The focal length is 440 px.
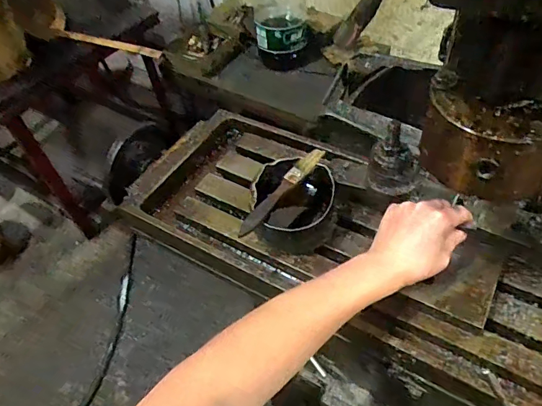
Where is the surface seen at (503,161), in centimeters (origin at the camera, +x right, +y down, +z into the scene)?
(19.0, -3.4, 35.5)

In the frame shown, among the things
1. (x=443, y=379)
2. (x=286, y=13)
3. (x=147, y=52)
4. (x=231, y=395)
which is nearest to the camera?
(x=231, y=395)

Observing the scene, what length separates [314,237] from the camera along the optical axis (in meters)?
0.535

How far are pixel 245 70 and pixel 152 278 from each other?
31.82 inches

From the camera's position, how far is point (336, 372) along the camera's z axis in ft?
1.970

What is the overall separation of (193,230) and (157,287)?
103.0cm

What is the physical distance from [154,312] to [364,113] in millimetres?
1163

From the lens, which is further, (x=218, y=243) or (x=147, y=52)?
(x=147, y=52)

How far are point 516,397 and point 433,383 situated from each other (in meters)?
0.076

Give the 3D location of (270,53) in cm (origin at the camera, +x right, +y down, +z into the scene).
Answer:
(-0.3, -51.4, 150.5)

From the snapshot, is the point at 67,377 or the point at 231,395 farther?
the point at 67,377

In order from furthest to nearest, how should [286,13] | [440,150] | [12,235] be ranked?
[12,235] > [286,13] > [440,150]

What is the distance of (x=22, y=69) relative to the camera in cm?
147.0

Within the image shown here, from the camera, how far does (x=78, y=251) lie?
5.514 feet

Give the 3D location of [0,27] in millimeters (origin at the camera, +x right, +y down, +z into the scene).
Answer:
(-760, -495, 1248)

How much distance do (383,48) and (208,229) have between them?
1.255 meters

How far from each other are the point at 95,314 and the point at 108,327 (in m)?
0.096

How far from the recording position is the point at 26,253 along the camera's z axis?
6.031ft

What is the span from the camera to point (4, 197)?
2248 mm

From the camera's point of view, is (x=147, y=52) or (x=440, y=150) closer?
(x=440, y=150)

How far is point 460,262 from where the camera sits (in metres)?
0.485

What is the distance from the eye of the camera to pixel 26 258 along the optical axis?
1804mm

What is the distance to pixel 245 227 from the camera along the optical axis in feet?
1.641
